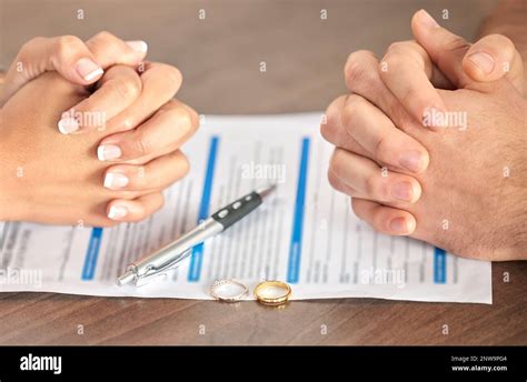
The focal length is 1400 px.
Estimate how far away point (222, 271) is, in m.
0.805
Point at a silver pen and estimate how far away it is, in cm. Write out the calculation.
Pixel: (191, 240)
Endpoints: (119, 285), (275, 186)
Apparent span = √((275 − 119)² + (285 − 186)²) = 185 px
Physical span ≈ 10.7 cm
Distance from the camera = focal length × physical span / apparent span = 1400 × 10.7 / 185 = 81.0 cm
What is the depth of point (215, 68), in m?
1.013
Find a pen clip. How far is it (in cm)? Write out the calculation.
Pixel: (160, 270)
Endpoints: (136, 284), (191, 250)
Apparent span = √((191 − 136)² + (284 − 250)²) = 65 px
Physical span ≈ 3.7 cm
Distance from the camera = focal length × physical span / apparent span = 1400 × 3.7 / 65 = 79.7 cm
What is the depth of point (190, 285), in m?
0.795
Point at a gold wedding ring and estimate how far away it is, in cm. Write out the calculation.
Pixel: (272, 299)
Endpoints: (254, 292), (290, 292)
Apparent span = 290 − 254 = 36 px
Physical span ≈ 2.0 cm
Distance from the camera = focal length × physical span / apparent span = 1400 × 2.0 / 36 = 77.8 cm
